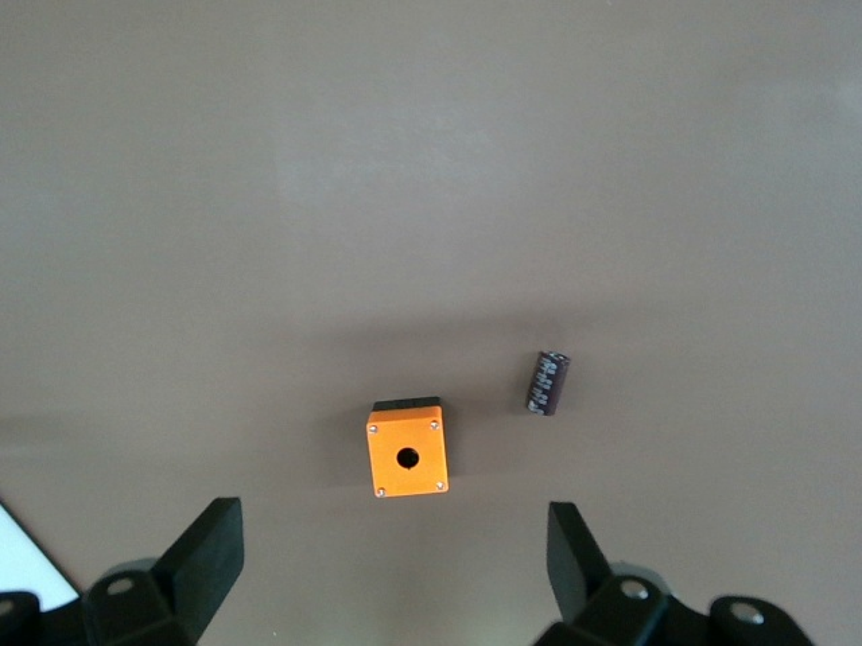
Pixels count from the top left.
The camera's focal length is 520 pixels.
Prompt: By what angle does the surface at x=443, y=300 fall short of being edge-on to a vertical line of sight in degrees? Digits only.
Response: 90

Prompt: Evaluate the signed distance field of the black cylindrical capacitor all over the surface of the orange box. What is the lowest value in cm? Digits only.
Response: 8.8

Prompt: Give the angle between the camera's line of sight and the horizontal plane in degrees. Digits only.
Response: 79

